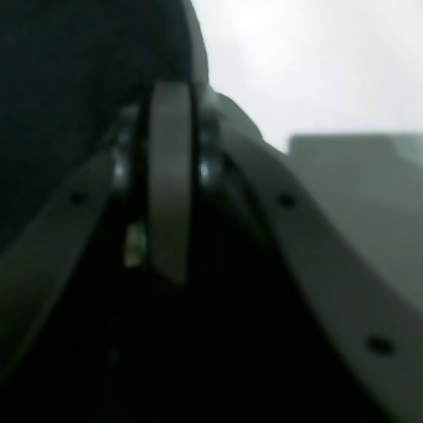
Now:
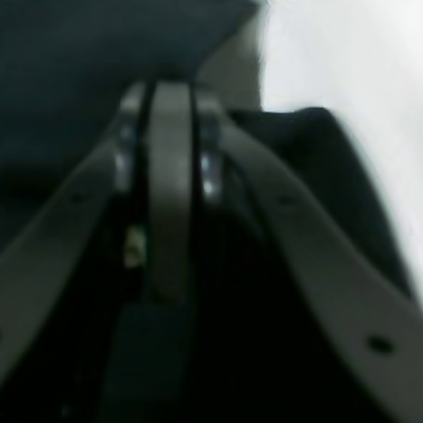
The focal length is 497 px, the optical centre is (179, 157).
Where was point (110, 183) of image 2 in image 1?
on the gripper
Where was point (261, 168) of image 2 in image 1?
on the gripper
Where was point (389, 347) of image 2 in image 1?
on the gripper
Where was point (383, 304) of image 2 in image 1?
on the gripper
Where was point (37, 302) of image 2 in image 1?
on the gripper
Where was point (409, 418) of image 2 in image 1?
on the gripper
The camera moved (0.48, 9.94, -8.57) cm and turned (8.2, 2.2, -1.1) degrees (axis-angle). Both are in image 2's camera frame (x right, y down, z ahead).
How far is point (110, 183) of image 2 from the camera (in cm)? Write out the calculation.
Match in image 1: it moves with the camera, so can't triangulate
Depth ≈ 8.8 cm
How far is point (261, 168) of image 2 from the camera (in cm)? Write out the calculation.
Match in image 1: it moves with the camera, so can't triangulate
Depth ≈ 9.2 cm
